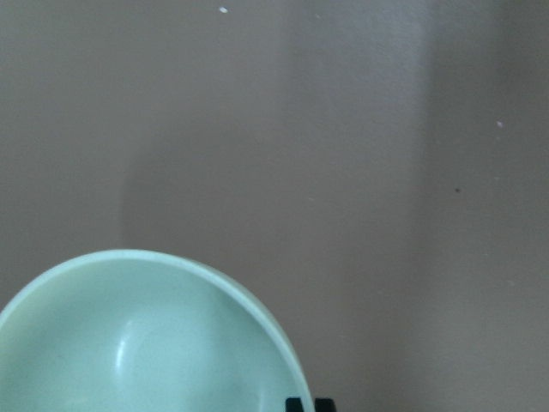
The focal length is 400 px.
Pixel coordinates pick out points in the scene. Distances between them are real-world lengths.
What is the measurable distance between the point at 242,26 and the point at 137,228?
5.81 inches

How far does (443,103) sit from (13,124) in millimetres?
290

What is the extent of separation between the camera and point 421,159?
0.23 meters

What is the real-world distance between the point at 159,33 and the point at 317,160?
13.2 cm

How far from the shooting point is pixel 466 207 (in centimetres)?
22.4

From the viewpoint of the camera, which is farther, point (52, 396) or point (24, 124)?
point (24, 124)

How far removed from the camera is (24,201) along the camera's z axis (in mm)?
284

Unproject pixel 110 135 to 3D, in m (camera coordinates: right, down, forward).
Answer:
(-0.111, -0.047, 0.268)

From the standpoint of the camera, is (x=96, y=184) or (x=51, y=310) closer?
(x=51, y=310)

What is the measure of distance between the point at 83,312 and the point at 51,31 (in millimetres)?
201

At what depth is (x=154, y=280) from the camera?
19.3cm

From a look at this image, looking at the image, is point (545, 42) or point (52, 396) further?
point (545, 42)

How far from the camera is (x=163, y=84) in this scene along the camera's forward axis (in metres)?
0.26

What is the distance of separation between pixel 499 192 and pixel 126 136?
0.762 feet

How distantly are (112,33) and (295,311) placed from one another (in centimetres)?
21.8

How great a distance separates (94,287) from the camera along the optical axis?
0.19 meters

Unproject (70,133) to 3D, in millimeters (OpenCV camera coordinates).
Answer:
(-141, -49, 274)

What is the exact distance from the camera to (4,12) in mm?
280

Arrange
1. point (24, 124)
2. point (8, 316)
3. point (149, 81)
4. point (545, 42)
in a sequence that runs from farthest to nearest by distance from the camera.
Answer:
1. point (24, 124)
2. point (149, 81)
3. point (545, 42)
4. point (8, 316)

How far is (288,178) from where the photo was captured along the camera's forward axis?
243 millimetres

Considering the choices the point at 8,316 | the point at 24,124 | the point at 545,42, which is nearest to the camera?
the point at 8,316

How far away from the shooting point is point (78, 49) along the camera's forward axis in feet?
0.89

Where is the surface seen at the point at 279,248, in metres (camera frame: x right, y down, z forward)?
(0.003, 0.027, 0.246)
